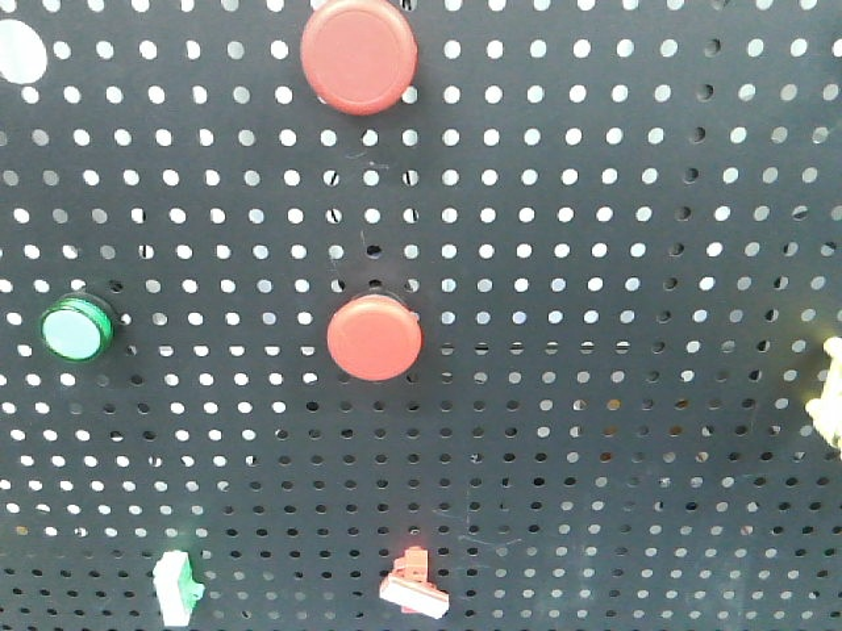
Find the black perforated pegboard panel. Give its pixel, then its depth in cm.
(187, 214), 26.3 cm
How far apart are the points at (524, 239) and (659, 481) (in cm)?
15.3
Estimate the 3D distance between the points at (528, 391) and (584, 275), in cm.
6.1
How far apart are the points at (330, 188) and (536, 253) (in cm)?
8.9
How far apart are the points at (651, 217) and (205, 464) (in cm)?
23.9
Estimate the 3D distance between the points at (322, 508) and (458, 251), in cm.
15.5
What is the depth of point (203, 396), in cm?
30.3
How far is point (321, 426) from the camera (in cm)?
31.1
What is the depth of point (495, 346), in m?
0.291
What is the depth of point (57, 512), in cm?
33.6
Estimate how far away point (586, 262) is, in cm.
27.3
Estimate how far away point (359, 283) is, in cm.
27.8
